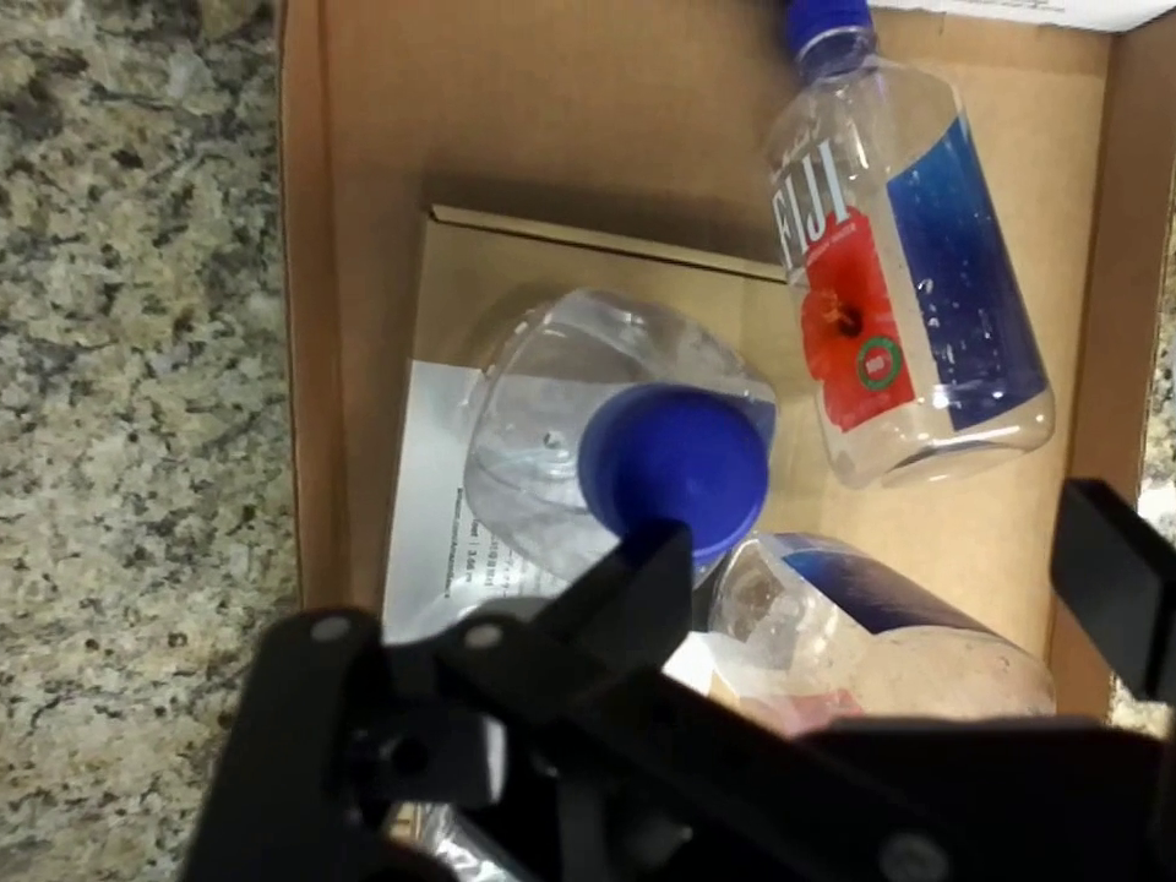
**To tow the red flower label seen at (853, 347) closer to the centre of the photo, which side of it should the rope be tied to, right or left?**
Left

**If the camera pans steadily, which direction, right or left, makes the red flower label seen at (853, 347) drop out of view soonest?**
Left

